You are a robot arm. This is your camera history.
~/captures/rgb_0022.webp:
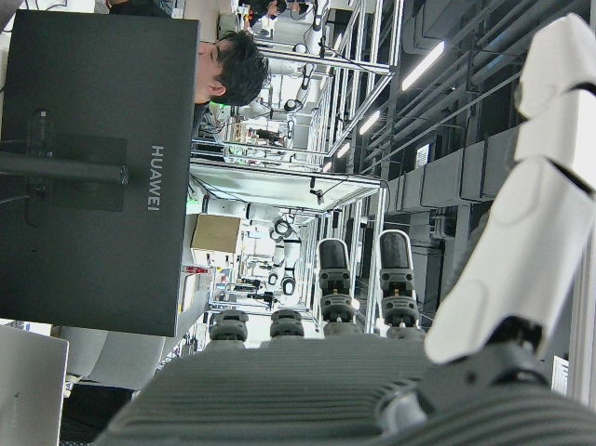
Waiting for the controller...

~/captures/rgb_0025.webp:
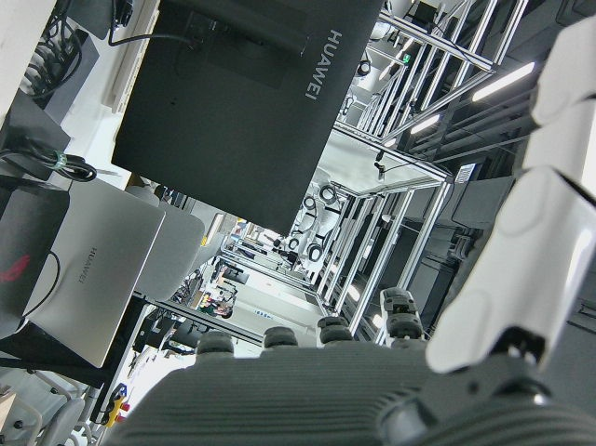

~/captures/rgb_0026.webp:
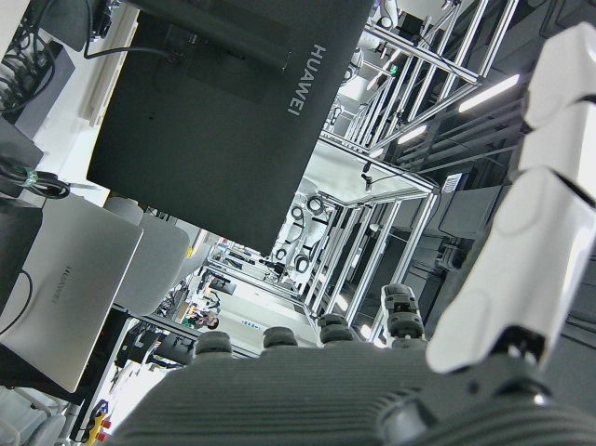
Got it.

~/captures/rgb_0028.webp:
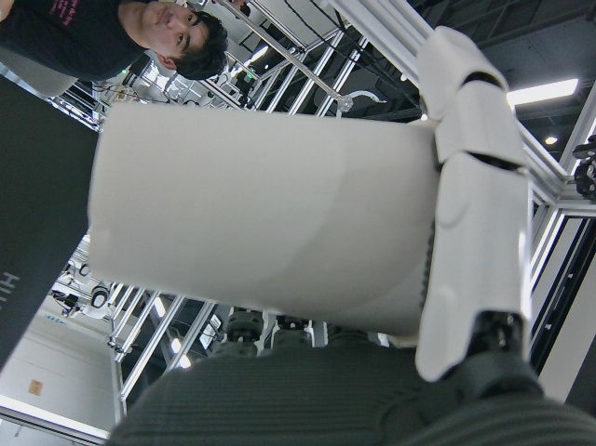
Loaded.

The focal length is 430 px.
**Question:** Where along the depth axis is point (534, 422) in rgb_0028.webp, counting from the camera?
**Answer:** 0.063 meters

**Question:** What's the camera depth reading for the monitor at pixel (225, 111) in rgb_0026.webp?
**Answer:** 0.645 meters

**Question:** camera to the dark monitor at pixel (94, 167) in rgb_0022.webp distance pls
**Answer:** 0.640 meters

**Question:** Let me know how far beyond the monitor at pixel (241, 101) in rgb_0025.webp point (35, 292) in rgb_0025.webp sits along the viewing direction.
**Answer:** 0.163 meters

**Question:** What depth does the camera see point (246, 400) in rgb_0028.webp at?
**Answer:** 0.084 meters

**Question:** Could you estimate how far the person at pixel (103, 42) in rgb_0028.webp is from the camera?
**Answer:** 1.245 meters

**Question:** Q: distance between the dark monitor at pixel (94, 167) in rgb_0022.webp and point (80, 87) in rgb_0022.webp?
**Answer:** 0.169 meters

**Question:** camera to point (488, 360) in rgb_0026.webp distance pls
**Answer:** 0.079 meters

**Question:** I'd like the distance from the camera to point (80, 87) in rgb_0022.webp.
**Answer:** 0.711 meters

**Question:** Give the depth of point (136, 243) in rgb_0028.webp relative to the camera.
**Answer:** 0.118 meters

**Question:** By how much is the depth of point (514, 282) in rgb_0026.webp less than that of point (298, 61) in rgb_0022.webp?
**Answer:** 2.266 meters

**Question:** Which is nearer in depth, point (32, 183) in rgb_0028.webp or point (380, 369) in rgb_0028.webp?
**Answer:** point (380, 369) in rgb_0028.webp

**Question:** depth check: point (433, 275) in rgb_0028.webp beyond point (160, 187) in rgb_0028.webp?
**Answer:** no

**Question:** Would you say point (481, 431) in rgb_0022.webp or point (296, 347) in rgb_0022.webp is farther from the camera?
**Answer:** point (296, 347) in rgb_0022.webp

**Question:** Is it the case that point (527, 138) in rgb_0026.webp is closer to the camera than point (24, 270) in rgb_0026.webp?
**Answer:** yes

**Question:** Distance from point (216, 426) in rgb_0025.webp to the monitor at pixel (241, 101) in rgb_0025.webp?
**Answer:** 0.632 meters

